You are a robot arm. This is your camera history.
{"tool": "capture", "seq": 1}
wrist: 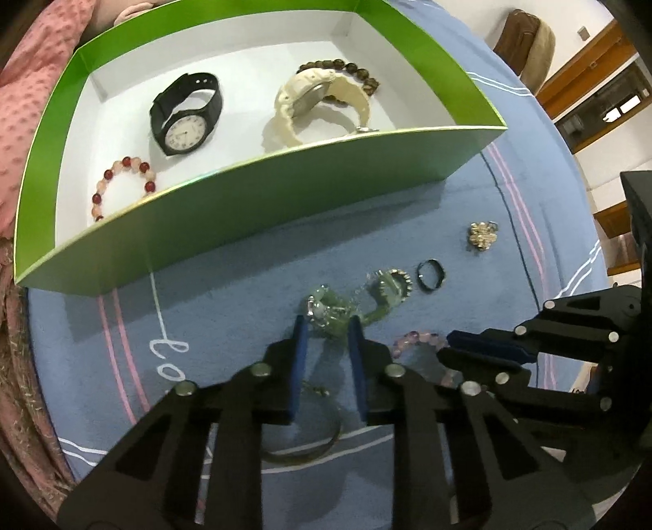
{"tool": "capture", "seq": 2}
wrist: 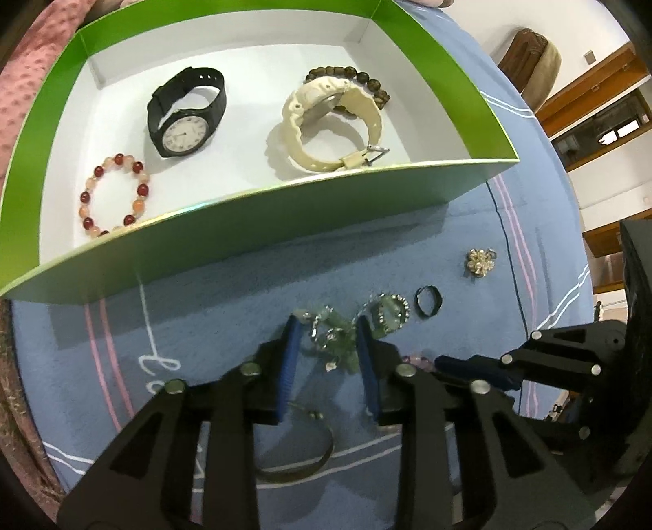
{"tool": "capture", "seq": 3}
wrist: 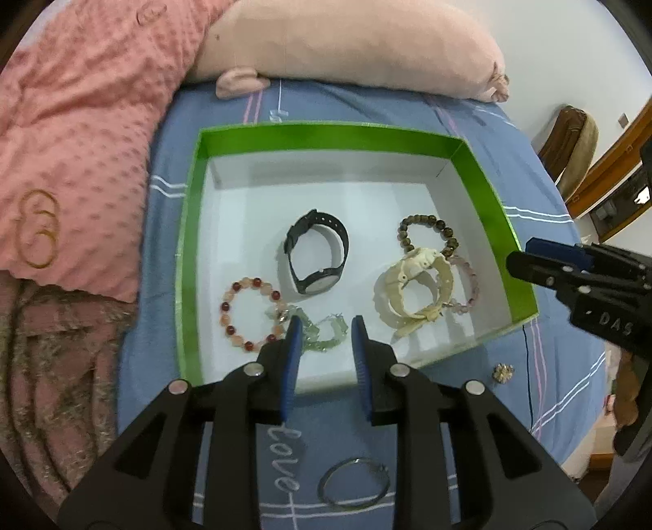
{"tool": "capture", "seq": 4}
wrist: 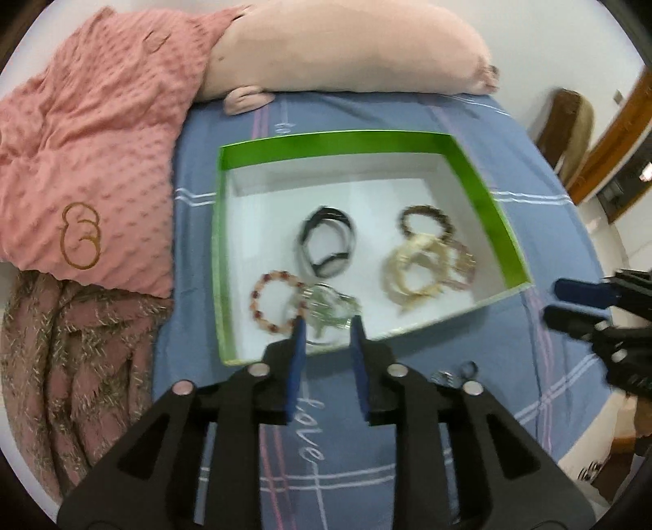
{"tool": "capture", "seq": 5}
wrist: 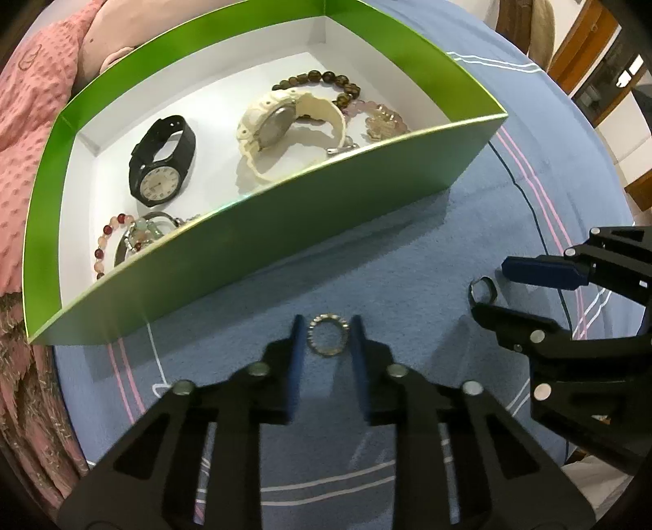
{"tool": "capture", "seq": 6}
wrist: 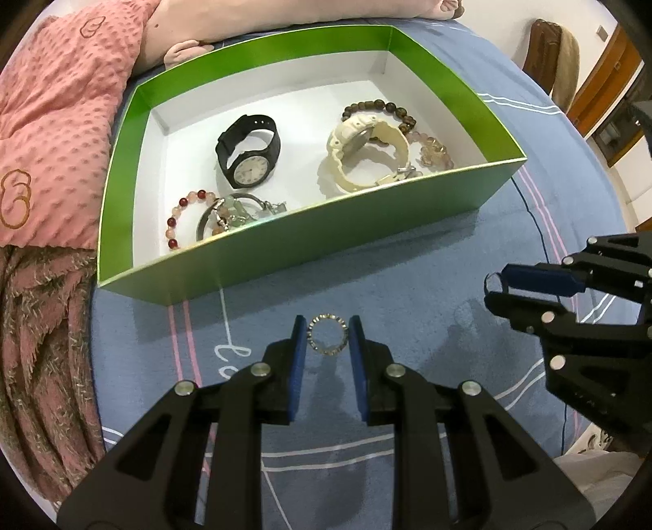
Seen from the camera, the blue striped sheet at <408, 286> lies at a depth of 169 mm.
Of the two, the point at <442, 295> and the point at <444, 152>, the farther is the point at <444, 152>.
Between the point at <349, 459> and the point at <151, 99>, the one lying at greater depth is the point at <151, 99>.
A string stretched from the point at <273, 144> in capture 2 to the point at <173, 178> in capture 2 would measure 67 mm.
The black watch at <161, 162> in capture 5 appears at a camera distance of 121 mm.
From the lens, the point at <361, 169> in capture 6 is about 196 mm away.
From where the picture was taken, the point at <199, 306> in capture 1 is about 128 mm away.
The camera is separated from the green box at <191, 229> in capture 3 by 161 mm.
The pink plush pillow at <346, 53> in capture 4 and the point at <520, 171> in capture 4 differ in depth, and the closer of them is the pink plush pillow at <346, 53> in capture 4.
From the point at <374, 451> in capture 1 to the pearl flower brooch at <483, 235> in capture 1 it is 172 mm.
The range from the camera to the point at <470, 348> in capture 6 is 155 mm.
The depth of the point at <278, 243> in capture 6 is 129 mm.
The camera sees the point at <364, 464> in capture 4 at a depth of 178 mm.
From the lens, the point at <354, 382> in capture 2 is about 135 mm away.
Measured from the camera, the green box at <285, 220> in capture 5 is 95 mm away.
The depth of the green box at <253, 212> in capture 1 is 112 mm.
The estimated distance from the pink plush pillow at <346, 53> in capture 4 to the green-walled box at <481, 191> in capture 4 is 308 mm.
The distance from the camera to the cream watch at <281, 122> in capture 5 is 135 mm.
